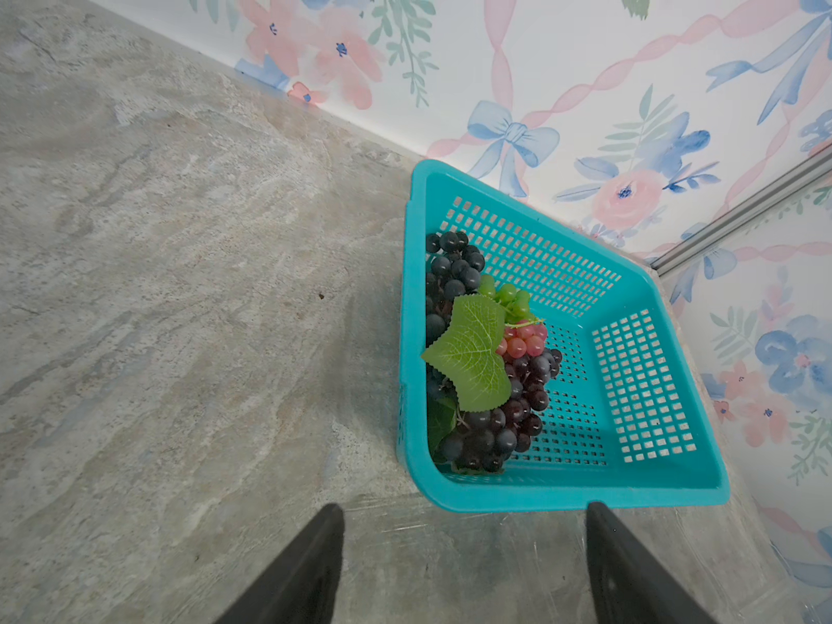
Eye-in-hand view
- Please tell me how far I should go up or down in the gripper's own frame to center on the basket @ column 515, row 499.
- 3.6 in down
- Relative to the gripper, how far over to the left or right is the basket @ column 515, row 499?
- 1.1 in right
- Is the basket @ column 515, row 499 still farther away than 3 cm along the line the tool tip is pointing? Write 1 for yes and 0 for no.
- 1
